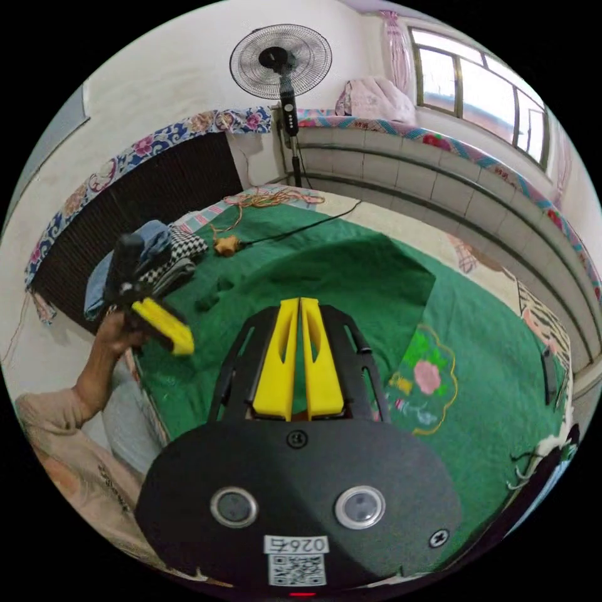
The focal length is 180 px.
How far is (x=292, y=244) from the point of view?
56.0 cm

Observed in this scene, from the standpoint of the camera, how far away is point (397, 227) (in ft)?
1.866

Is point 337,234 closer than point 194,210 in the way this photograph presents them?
Yes

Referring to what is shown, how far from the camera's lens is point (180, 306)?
1.547 feet

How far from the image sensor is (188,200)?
782mm

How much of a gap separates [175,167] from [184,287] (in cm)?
72.7

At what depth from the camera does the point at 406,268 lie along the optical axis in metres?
0.382

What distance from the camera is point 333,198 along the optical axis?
734mm

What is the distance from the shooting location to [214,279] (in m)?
0.516

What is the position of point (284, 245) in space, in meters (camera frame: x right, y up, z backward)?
(-0.066, 0.196, -0.567)

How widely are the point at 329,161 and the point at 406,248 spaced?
3.456ft

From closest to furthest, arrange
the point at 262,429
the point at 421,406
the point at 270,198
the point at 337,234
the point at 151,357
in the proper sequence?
1. the point at 262,429
2. the point at 421,406
3. the point at 151,357
4. the point at 337,234
5. the point at 270,198

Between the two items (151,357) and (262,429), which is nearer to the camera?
(262,429)

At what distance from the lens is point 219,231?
2.210ft

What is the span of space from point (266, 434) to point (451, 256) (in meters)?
0.700

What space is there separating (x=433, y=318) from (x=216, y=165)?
4.176ft

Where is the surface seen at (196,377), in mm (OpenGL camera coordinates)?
(-238, -160, -329)

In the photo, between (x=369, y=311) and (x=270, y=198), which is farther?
(x=270, y=198)

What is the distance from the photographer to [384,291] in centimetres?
39.5

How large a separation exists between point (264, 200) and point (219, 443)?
89.6 cm

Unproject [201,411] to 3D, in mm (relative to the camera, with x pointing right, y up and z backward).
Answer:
(-214, -221, -292)

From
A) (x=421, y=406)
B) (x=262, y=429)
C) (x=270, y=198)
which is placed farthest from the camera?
(x=270, y=198)

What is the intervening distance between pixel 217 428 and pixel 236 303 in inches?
15.26
